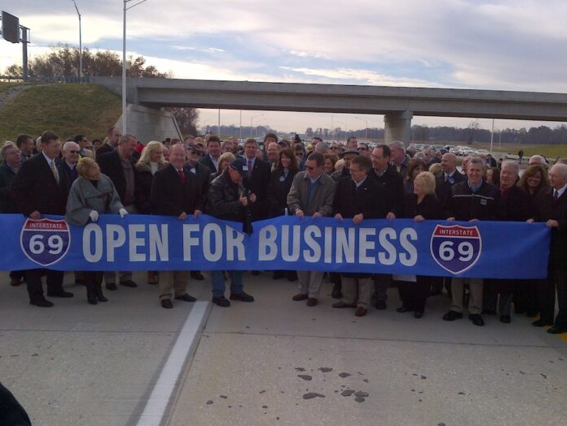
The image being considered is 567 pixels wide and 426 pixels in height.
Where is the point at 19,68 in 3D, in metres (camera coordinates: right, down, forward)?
(-40.42, -22.09, 77.45)

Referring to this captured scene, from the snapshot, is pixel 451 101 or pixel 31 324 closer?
pixel 31 324

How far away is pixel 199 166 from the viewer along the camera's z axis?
792 cm

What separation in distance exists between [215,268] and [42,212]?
244cm

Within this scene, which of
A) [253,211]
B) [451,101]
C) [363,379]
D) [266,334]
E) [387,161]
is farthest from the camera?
[451,101]

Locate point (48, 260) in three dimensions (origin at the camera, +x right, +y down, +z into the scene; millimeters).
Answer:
(-3125, 625, 6673)

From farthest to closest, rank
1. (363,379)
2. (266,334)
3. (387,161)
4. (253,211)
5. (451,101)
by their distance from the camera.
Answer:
(451,101), (253,211), (387,161), (266,334), (363,379)

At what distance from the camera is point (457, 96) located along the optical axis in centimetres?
4808

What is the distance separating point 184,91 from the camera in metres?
48.1

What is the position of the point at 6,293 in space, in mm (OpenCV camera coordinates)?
(-3883, 1127, 7050)

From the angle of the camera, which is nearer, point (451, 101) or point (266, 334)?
point (266, 334)

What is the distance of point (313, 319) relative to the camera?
618 centimetres

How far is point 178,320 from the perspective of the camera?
5.97 meters

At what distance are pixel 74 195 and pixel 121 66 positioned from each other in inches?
3139

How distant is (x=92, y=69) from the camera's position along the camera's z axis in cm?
7801

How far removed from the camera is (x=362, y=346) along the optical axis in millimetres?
5319

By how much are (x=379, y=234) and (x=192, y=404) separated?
3.50m

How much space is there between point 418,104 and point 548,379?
47.2 metres

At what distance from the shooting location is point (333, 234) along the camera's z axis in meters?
6.69

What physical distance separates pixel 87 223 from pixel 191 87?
42436mm

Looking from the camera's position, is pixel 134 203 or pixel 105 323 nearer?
pixel 105 323

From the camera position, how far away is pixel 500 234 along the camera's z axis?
6.44 metres

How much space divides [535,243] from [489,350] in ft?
5.82
